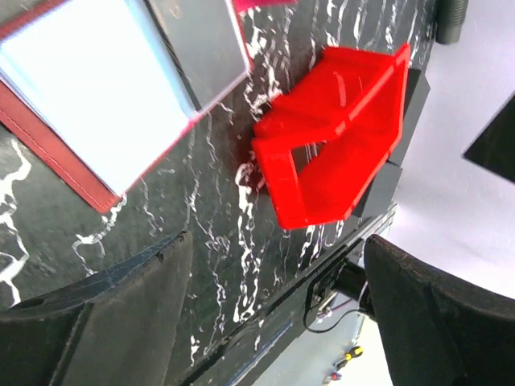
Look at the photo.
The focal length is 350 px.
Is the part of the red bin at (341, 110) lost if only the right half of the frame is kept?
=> no
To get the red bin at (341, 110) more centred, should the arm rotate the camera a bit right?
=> yes
